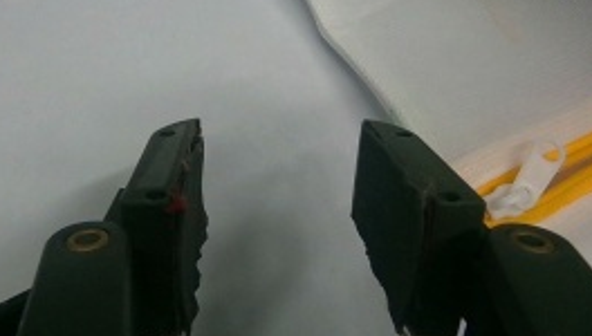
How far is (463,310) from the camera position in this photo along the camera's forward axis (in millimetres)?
81

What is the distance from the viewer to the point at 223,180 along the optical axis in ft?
0.448

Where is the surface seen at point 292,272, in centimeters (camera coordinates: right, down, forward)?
(-0.1, 2.7, 13.1)

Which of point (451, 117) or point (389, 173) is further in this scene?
point (451, 117)

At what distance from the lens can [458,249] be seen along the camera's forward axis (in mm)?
77

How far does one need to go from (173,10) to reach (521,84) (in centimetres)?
11.1

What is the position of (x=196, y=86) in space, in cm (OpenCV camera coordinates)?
(-3.1, -2.5, 14.5)

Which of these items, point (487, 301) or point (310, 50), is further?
point (310, 50)

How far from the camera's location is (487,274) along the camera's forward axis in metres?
0.072

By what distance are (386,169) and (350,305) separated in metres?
0.054

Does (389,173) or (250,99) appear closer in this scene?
(389,173)

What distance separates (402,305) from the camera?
0.082 metres

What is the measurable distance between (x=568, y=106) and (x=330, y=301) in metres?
0.094

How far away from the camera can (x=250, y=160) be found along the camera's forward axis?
0.140m

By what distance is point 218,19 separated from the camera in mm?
155

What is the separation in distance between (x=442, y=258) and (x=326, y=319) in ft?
0.190

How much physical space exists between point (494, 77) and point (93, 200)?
0.411 feet

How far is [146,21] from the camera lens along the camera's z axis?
0.494 feet

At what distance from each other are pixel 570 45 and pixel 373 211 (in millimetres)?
111

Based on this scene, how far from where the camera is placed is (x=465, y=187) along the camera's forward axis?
0.262 ft

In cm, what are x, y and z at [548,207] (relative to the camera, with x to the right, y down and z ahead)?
(6.8, 1.0, 14.2)
